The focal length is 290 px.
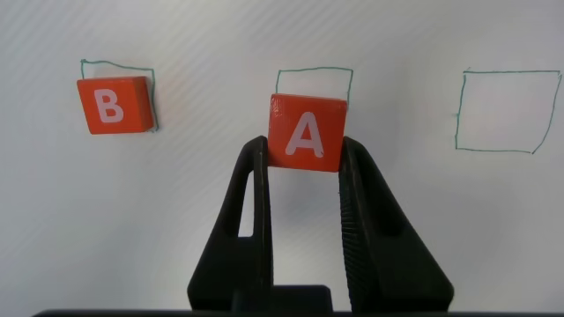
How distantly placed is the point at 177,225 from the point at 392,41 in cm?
17.5

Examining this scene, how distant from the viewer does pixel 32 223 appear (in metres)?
0.19

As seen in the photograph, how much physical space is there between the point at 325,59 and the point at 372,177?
0.09 metres

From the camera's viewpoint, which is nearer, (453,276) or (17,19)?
(17,19)

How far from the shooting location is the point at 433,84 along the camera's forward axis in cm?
16.4

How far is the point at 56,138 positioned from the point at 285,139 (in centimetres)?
14.9

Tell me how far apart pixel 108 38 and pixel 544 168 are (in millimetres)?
277

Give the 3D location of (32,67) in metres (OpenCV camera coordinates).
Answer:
(-0.136, -0.050, 0.157)

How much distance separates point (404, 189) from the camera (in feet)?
0.61

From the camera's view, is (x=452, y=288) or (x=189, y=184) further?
(x=189, y=184)

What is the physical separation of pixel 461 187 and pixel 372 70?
0.10 metres

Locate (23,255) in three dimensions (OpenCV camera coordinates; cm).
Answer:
(-17.8, 6.9, 19.8)

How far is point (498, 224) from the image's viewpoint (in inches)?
7.81

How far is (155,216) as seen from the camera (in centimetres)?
19.0

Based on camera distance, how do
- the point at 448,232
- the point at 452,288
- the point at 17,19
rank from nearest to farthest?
the point at 452,288 < the point at 17,19 < the point at 448,232

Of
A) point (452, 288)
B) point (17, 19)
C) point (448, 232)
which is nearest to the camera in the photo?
point (452, 288)

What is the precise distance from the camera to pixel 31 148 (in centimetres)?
17.2

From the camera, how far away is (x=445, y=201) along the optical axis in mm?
191

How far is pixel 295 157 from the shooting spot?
0.369 ft

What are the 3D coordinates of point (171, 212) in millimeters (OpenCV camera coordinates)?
(-70, 37, 189)

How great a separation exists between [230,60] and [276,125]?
68 millimetres

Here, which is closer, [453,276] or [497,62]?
[497,62]

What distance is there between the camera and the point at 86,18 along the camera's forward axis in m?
0.15
